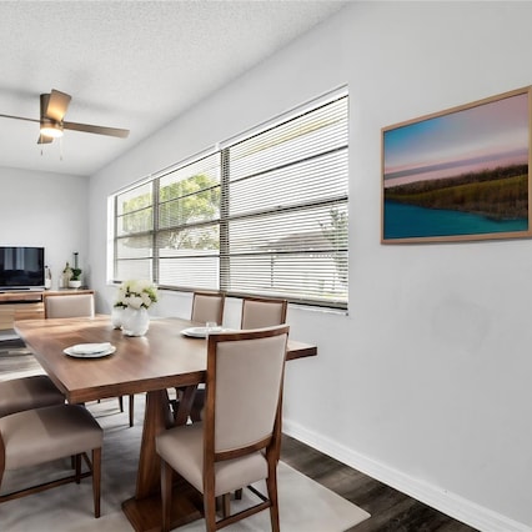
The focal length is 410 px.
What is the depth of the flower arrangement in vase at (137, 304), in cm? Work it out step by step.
Edge pixels: (135, 279), (135, 336)
True size ≈ 34.9 cm
Size in the image = 336 - 279 = 57 px
Depth = focal length · true size / size in the image = 410 · 34.9 / 57 = 251.0 cm
